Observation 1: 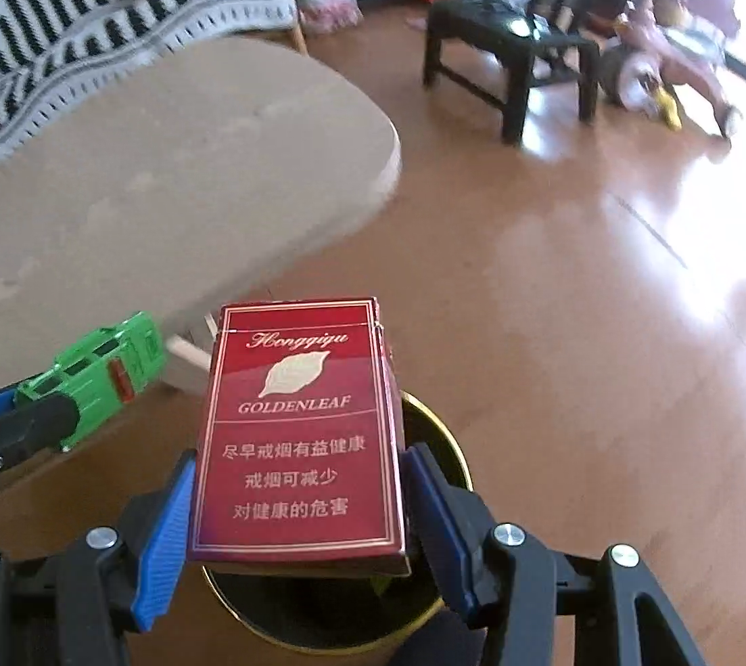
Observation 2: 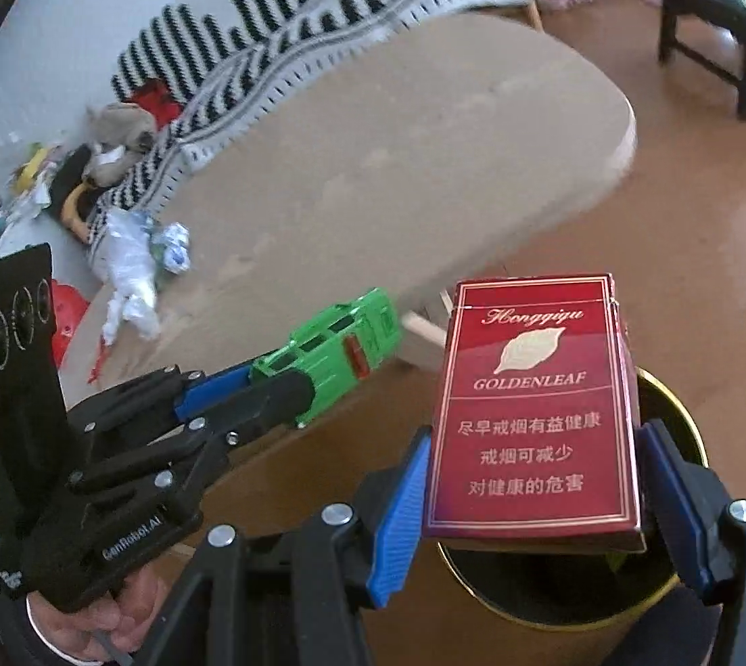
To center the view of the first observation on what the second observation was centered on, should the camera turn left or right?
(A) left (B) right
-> (A) left
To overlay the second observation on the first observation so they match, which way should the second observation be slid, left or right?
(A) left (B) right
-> (A) left
